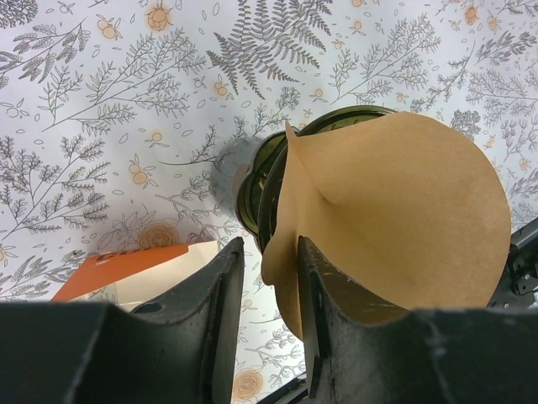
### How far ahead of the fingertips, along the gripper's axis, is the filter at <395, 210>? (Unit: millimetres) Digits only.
24

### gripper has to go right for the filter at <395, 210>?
yes

